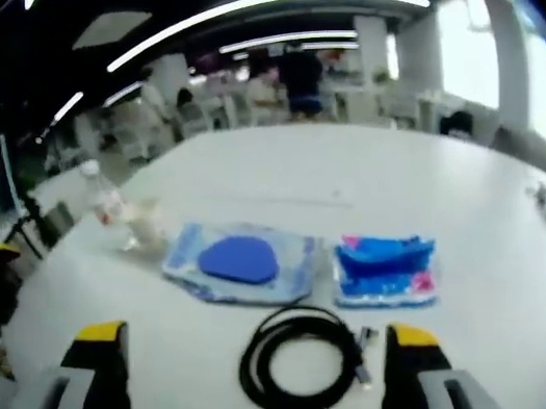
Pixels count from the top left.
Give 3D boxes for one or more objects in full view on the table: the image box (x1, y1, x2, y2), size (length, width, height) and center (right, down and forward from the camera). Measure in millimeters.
1. blue and white packet: [332, 236, 438, 308]; [138, 101, 42]; [137, 64, 230] mm
2. blue and white packet: [162, 223, 319, 305]; [203, 125, 23]; [-46, 72, 278] mm

